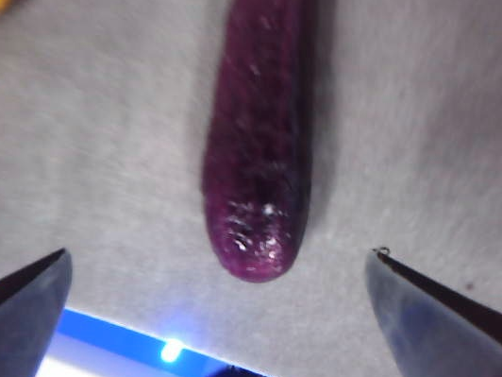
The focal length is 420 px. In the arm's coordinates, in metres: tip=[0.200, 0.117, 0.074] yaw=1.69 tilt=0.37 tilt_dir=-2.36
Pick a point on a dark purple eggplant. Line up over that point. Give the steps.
Dark purple eggplant: pixel (257, 171)
Spot straight below the gripper: (242, 237)
Gap right in the image ≈ 0.005 m
Gap up in the image ≈ 0.026 m
Image right, in the arm's axes = (cos(yaw), sin(yaw)) = (cos(1.69), sin(1.69)) = (-0.119, 0.993)
Image up, in the arm's axes = (-sin(yaw), cos(yaw)) = (-0.993, -0.119)
Move = gap right · image right + gap up · image up = 0.005 · (-0.119, 0.993) + 0.026 · (-0.993, -0.119) = (-0.026, 0.002) m
New position = tip + move = (0.200, 0.117) + (-0.026, 0.002) = (0.174, 0.119) m
Length of the move = √((-0.026)² + 0.002²) = 0.026 m
Lined up before moving (within 0.02 m)? 0.026 ≥ 0.02, so no
